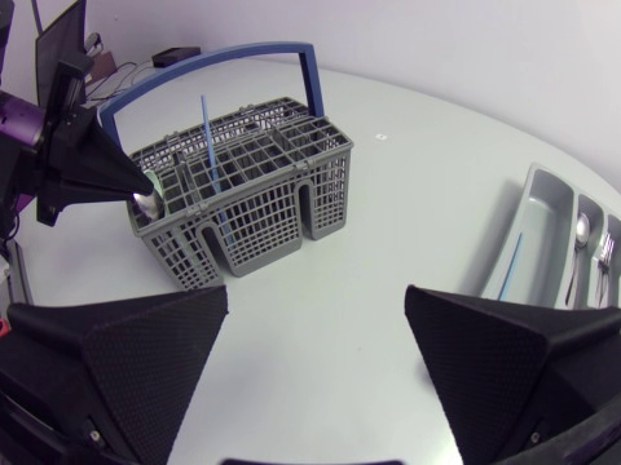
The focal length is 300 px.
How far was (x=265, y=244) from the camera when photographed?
0.309m

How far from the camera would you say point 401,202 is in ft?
1.270

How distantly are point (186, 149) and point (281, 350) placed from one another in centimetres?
23.0

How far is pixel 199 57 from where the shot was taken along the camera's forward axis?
207 mm

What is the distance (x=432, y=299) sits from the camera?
0.081 m

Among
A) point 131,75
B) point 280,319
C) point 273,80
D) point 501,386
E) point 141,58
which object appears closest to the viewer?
point 501,386

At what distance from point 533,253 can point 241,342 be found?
14.85 inches

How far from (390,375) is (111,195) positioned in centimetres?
28.0

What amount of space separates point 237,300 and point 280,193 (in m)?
0.126

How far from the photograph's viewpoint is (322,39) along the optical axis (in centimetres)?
69.8

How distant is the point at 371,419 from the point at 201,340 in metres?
0.209

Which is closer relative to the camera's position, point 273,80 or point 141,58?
point 273,80

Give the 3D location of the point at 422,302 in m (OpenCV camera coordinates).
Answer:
(0.035, 0.023, 0.087)

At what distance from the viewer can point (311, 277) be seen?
320 millimetres

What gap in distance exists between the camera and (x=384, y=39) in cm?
60.2

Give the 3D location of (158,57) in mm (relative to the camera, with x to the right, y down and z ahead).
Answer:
(-645, -721, 950)

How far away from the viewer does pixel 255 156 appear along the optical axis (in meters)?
0.274

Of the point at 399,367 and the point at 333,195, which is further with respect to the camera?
the point at 333,195

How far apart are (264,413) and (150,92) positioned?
3.142ft

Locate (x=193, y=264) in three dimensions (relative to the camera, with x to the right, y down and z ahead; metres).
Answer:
(-0.115, 0.032, 0.274)

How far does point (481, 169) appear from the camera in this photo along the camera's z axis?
0.428 m

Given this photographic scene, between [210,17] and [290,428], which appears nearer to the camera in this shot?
[290,428]

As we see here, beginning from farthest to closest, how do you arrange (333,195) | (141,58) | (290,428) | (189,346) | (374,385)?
(141,58), (333,195), (374,385), (290,428), (189,346)
